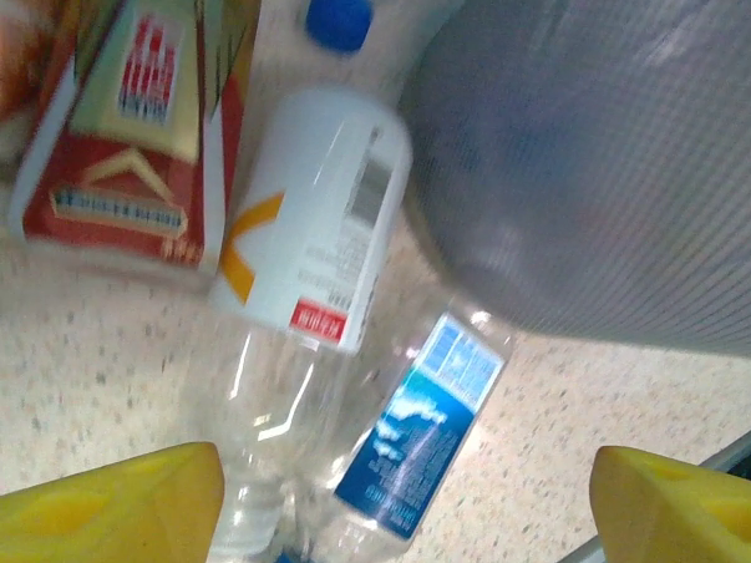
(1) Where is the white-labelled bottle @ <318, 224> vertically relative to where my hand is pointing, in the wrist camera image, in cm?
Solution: 1.3 centimeters up
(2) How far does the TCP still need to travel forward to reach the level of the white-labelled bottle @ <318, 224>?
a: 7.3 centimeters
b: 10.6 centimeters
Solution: b
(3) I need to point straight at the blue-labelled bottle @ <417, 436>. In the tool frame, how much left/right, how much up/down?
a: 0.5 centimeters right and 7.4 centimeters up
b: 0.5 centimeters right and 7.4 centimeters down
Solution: b
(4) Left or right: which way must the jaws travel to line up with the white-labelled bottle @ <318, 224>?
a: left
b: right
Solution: a
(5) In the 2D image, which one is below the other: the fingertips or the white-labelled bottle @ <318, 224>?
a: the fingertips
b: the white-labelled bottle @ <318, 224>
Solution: a
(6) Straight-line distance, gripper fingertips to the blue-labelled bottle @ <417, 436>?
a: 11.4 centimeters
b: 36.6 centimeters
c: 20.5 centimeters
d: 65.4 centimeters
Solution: a
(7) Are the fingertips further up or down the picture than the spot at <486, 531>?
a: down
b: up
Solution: b
